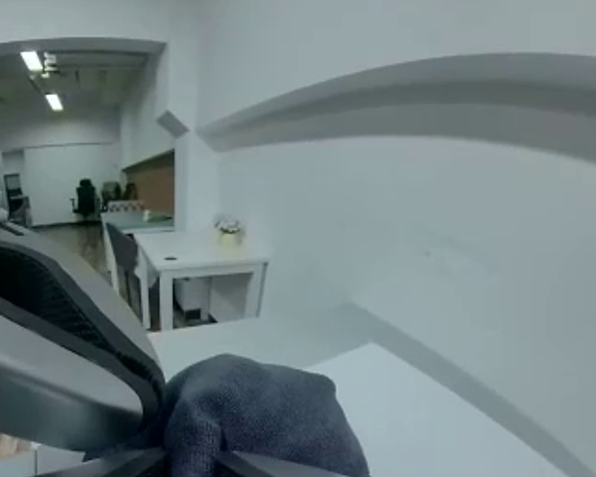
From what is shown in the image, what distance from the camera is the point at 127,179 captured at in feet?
15.950

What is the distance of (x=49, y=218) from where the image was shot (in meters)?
4.049

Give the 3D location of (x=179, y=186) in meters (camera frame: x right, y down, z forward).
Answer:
(-0.891, -0.441, 2.099)

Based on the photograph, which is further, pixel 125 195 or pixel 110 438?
pixel 125 195

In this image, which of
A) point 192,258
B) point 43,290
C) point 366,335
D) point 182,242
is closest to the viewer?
point 43,290

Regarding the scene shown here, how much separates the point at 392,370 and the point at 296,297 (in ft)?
3.719

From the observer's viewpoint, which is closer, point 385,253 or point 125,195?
point 385,253

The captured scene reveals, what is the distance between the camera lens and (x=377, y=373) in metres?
0.225

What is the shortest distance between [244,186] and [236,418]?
5.526 feet

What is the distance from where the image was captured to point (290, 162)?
1.382 meters

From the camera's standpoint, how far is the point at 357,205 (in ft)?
3.596

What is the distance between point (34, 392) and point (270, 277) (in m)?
1.490

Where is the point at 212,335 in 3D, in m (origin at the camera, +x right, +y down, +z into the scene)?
(-0.209, 0.244, 0.666)

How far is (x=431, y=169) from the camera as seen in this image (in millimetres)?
881

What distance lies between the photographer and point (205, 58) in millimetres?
1712

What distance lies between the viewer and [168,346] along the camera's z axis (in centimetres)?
56.6

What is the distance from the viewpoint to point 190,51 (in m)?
1.796

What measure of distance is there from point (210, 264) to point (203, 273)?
0.190 feet

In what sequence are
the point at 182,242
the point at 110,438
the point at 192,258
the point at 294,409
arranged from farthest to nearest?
the point at 182,242
the point at 192,258
the point at 294,409
the point at 110,438

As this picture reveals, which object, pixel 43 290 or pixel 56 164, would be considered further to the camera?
pixel 56 164

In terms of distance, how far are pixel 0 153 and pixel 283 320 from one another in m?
5.973

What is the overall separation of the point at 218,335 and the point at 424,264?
0.646 meters

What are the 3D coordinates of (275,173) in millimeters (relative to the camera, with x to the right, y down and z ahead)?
(-103, -327, 1469)
